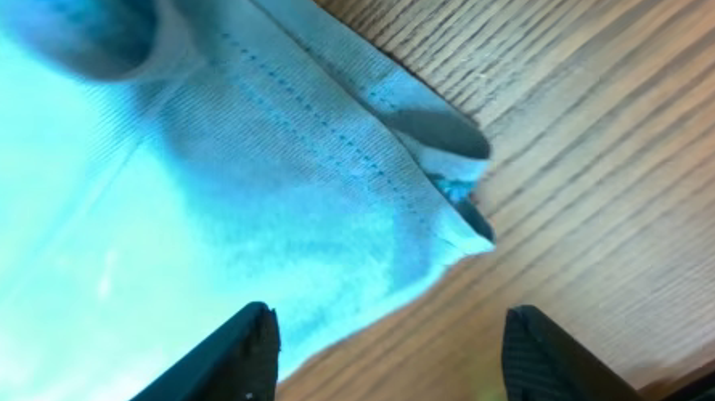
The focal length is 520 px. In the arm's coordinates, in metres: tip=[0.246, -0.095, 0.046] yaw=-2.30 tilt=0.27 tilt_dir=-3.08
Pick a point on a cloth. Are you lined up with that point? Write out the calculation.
Cloth: at (166, 157)
Spot straight below the gripper: (350, 163)
Offset right in the picture ~ -0.045 m
Offset up in the picture ~ 0.007 m
Picture right, in the arm's axes = (cos(yaw), sin(yaw)) = (cos(-2.30), sin(-2.30)) = (-0.666, -0.746)
Picture up, in the arm's axes = (-sin(yaw), cos(yaw)) = (0.746, -0.666)
Move = offset right * picture right + offset up * picture up = -0.045 * (-0.666, -0.746) + 0.007 * (0.746, -0.666) = (0.035, 0.029) m
New position = tip + move = (0.246, -0.095) + (0.035, 0.029) = (0.281, -0.066) m
Length of the move = sqrt(0.035**2 + 0.029**2) = 0.045 m
Lined up (within 0.02 m)? 0.045 >= 0.02, so no
